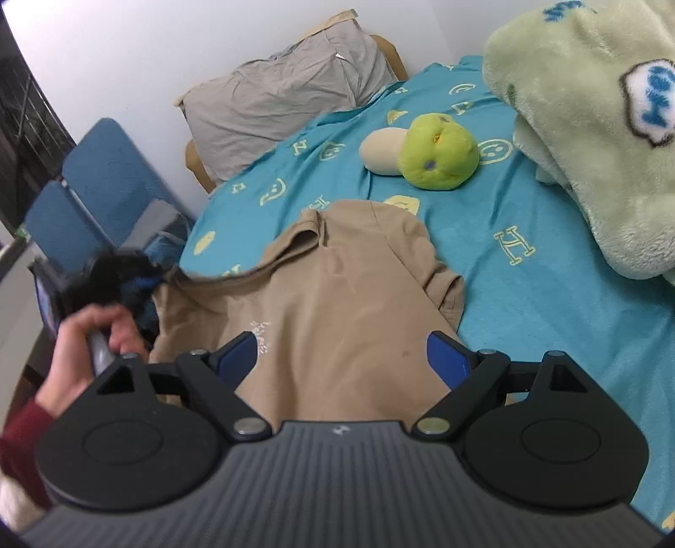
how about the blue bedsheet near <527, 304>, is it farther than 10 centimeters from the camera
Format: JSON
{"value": true}
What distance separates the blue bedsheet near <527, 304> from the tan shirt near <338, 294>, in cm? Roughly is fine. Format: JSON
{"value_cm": 19}
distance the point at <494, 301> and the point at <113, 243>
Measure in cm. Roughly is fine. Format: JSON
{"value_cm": 146}
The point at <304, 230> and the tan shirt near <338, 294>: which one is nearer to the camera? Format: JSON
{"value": "tan shirt near <338, 294>"}
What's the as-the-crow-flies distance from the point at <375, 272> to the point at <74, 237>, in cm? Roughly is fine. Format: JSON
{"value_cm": 147}
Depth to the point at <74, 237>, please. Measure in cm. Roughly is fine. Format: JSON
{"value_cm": 104}
